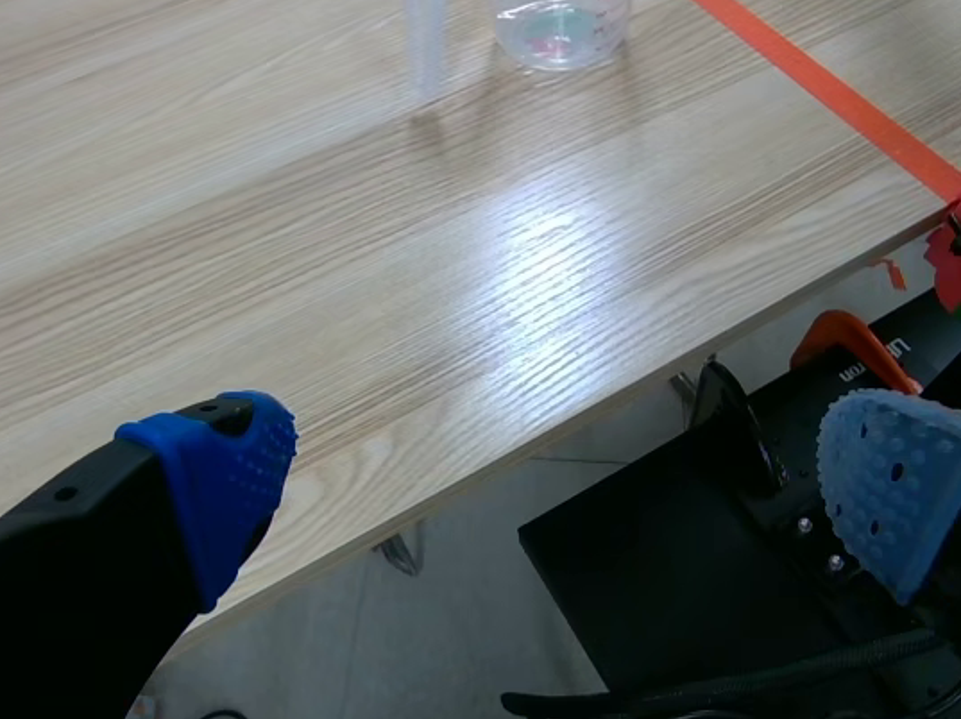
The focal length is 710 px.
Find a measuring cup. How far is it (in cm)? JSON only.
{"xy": [561, 4], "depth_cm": 34.7}
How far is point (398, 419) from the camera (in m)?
0.29
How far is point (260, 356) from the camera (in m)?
0.31
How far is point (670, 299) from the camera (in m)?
0.31
